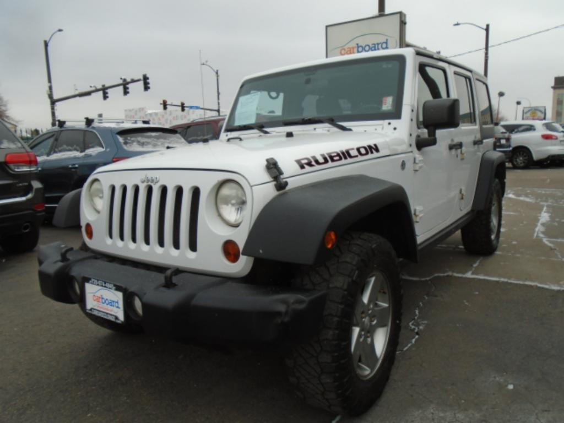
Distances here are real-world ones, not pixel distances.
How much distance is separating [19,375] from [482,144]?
14.1ft

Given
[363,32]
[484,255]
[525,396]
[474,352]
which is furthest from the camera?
[363,32]

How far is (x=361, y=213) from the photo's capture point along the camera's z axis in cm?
203

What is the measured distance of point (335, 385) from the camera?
193 cm

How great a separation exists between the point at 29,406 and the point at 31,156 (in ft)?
11.2

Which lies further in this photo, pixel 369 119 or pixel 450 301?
pixel 450 301

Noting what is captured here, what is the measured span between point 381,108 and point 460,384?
5.75 feet

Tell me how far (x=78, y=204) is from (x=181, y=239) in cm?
118

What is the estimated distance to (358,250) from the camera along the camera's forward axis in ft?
6.75

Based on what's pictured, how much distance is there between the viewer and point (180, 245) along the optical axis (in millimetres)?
2072

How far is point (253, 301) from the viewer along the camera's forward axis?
1747 mm

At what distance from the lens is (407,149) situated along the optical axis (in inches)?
116

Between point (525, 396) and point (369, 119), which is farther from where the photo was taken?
point (369, 119)

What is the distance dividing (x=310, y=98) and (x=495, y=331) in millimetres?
2072

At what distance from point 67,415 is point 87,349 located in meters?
0.75

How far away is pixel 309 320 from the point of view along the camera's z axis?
69.7 inches

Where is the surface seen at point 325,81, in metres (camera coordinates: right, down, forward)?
(0.32, -0.95, 3.33)

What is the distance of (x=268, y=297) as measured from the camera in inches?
69.2

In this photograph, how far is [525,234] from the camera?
19.6 feet

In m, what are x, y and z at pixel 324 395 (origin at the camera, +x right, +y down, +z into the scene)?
(0.18, 0.80, 1.97)

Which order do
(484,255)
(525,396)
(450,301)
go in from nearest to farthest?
(525,396) → (450,301) → (484,255)

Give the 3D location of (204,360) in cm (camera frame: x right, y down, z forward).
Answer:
(-48, 92, 281)
